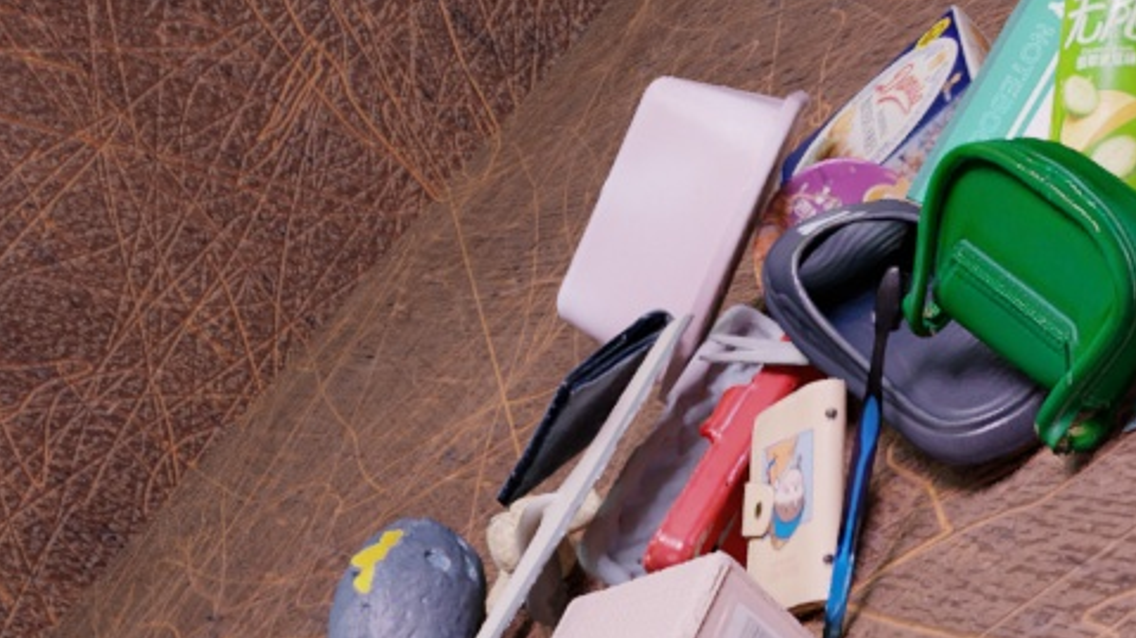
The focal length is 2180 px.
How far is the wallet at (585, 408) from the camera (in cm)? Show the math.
Edge pixels: (669, 313), (501, 504)
Actual size ≈ 14.4 cm
Size in pixels = √((669 − 501)² + (504 − 313)²) = 254 px
Depth = focal length × actual size ÷ size in pixels = 2180 × 14.4 ÷ 254 = 123.6 cm
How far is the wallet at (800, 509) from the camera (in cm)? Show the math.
Edge pixels: (822, 379), (793, 612)
Actual size ≈ 12.1 cm
Size in pixels = √((822 − 793)² + (612 − 379)²) = 235 px
Depth = focal length × actual size ÷ size in pixels = 2180 × 12.1 ÷ 235 = 112.2 cm
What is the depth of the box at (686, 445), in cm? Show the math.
Edge pixels: (774, 321), (585, 573)
Actual size ≈ 18.0 cm
Size in pixels = √((774 − 585)² + (573 − 321)²) = 315 px
Depth = focal length × actual size ÷ size in pixels = 2180 × 18.0 ÷ 315 = 124.6 cm
